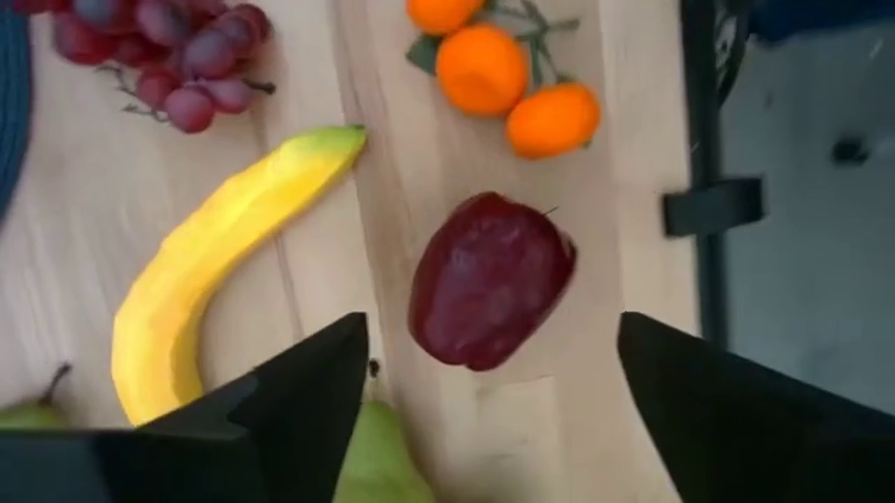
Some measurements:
**Set the gripper width for the dark red apple: how wide is it? [centimeters] Reply in plain English.**
A gripper closing on the dark red apple needs an opening of about 6.2 cm.

**What's the spatial distance between the dark red apple at (x=490, y=281) and the banana at (x=193, y=268)? [centimeters] Reply in plain English.**
Going straight from the dark red apple to the banana covers 13.6 cm.

